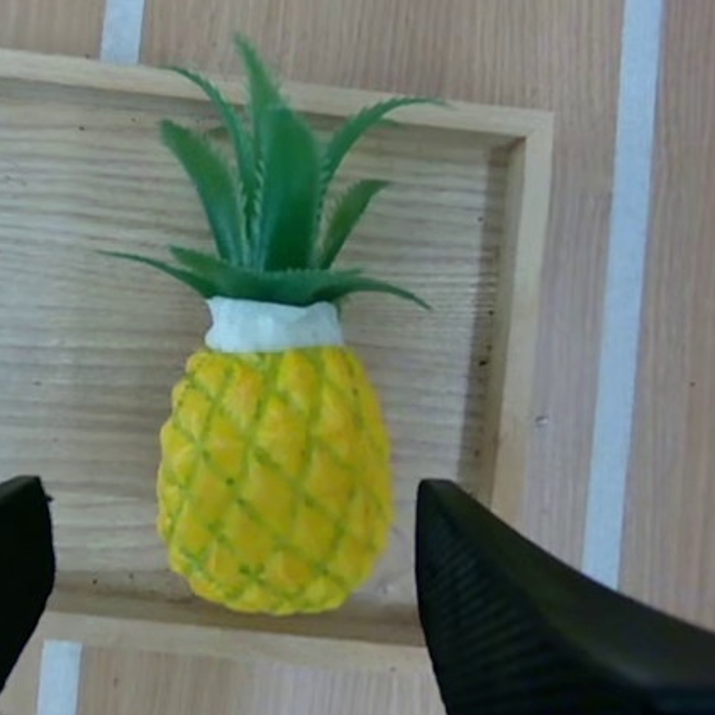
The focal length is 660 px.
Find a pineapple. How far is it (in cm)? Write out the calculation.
Pixel: (275, 488)
Endpoints: (217, 602), (295, 113)
Apparent size = √((295 − 217)² + (602 − 113)²) = 495 px
Physical size ≈ 10.6 cm
Distance from the camera = focal length × physical size / apparent size = 660 × 10.6 / 495 = 14.1 cm
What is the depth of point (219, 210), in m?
0.147
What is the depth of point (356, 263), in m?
0.195
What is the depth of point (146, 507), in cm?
19.3
